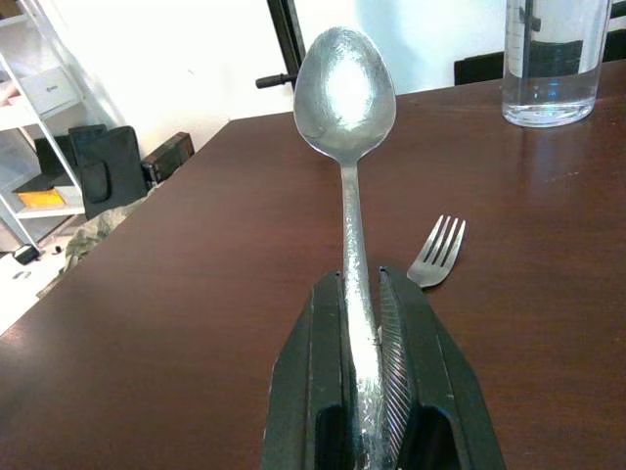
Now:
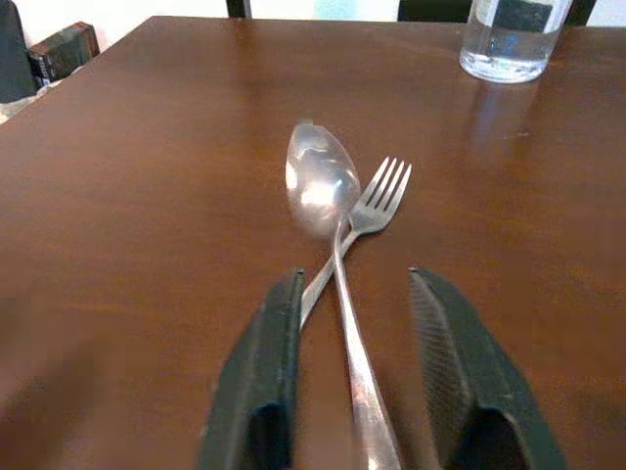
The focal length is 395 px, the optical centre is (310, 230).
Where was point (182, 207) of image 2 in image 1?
[252, 276]
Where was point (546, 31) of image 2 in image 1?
[583, 71]
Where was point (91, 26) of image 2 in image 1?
[188, 135]
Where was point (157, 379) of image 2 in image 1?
[230, 426]
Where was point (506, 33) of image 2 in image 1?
[546, 80]
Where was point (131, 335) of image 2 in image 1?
[209, 388]
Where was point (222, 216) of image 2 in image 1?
[286, 281]
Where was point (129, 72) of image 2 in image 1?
[212, 169]
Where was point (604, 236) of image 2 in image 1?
out of view
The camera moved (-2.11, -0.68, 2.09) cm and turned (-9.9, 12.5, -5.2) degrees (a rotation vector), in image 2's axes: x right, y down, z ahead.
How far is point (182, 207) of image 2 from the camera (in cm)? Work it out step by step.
Same point in image 1: (252, 276)
Lens distortion: small
Without the rotation = (252, 276) rotated by (9.9, -12.5, 5.2) degrees = (159, 198)
Disparity in x = 159 - 182 = -23 px
Pixels from centre = 159 - 310 = -151 px
Depth = (focal length · move right - pixels from centre · move ahead) / disparity = (395 · (-2.11) - (-151) · 2.09) / (-23) = (-833.45 - (-315.59)) / (-23) = -517.86 / (-23) = 22.5 cm
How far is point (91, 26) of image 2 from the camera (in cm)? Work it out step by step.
Same point in image 1: (188, 135)
Lens distortion: small
Without the rotation = (188, 135) rotated by (9.9, -12.5, 5.2) degrees = (87, 27)
Disparity in x = 87 - 91 = -4 px, too small to triangulate
Depth by eye ≈ 128.5 cm
